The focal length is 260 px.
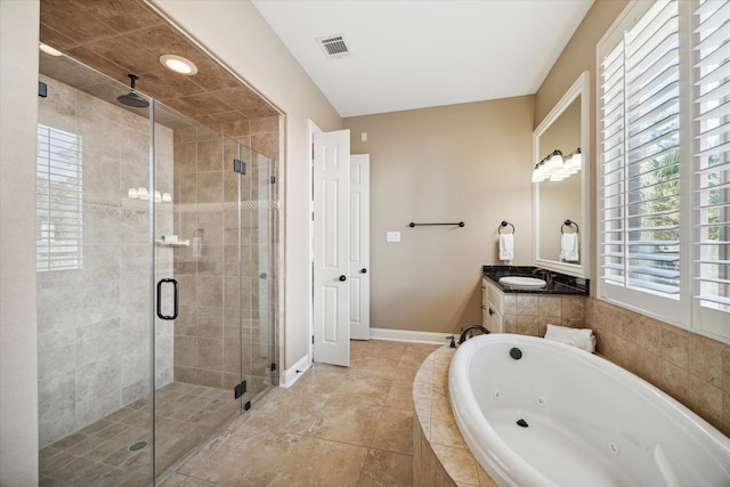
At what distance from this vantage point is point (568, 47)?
208 cm

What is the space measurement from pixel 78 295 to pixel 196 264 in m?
0.64

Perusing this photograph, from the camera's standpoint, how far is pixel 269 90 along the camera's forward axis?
195 centimetres

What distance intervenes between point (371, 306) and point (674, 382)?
2.50 meters

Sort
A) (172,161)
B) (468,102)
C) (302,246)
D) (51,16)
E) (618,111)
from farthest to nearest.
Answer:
(468,102), (302,246), (172,161), (618,111), (51,16)

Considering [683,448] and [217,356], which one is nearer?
[683,448]

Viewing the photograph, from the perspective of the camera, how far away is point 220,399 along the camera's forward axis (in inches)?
73.6

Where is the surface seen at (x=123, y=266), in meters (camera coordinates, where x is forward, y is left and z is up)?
(1.82, 1.66, -0.16)

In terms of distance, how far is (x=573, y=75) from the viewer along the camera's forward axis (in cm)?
203

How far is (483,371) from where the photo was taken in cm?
160

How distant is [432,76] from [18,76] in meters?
2.68

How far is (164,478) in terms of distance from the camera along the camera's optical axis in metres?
1.35

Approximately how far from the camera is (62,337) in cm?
155

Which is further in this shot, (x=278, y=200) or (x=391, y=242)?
(x=391, y=242)

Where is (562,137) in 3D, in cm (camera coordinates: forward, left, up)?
(223, -167, 89)

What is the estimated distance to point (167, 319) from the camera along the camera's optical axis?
1.70 m

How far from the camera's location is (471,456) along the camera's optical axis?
846 millimetres

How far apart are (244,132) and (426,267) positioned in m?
2.30

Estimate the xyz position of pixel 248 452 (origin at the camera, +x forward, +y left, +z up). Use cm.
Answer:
(150, 67, -119)

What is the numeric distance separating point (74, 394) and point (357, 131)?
3.33 metres

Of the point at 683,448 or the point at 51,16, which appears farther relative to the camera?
the point at 51,16

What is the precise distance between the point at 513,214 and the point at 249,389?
3.00 m

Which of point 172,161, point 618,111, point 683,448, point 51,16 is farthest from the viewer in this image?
point 172,161
